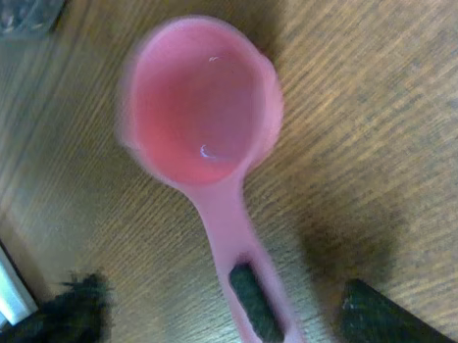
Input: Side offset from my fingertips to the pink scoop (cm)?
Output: Left: 0.8 centimeters
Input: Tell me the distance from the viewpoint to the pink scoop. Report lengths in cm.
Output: 10.3 centimeters
